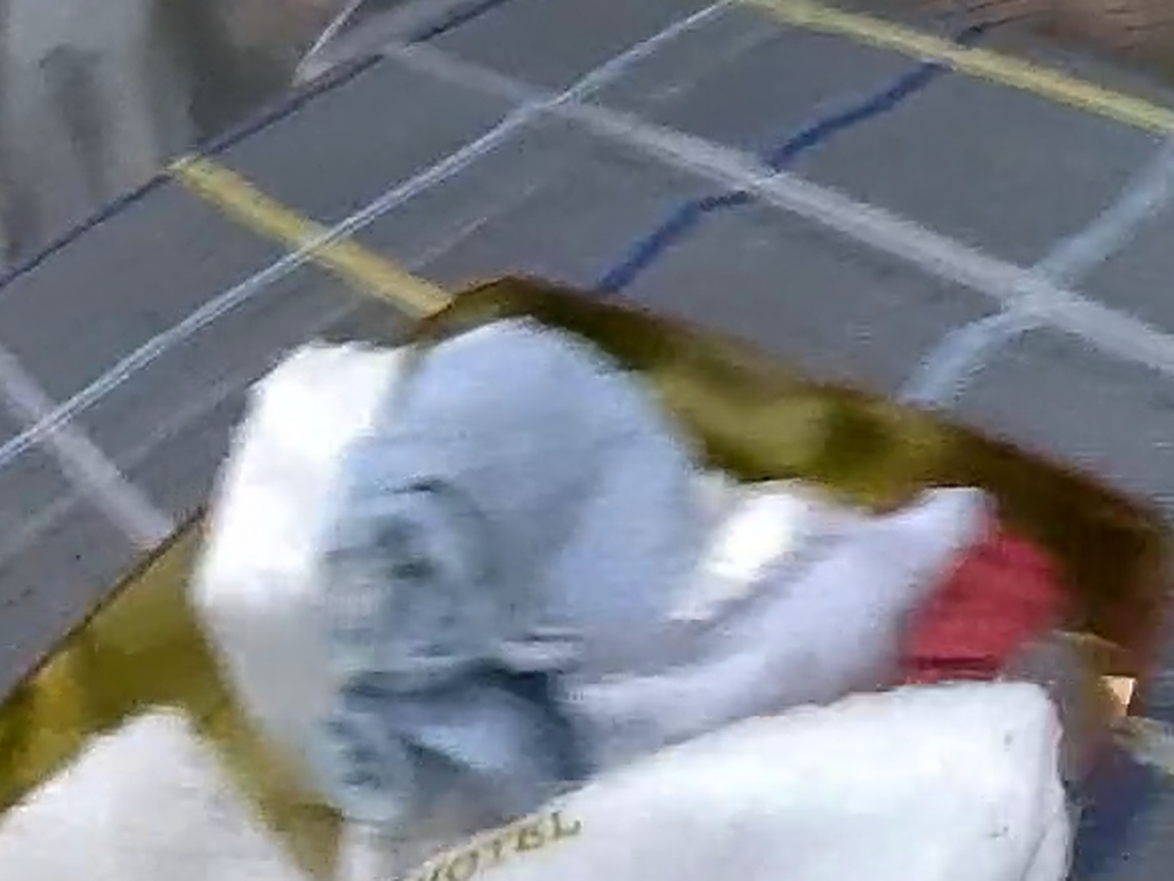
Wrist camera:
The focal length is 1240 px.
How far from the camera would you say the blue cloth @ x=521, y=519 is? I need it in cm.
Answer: ~20.1 centimetres.
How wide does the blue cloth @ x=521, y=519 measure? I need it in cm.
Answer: ~5.4 centimetres.
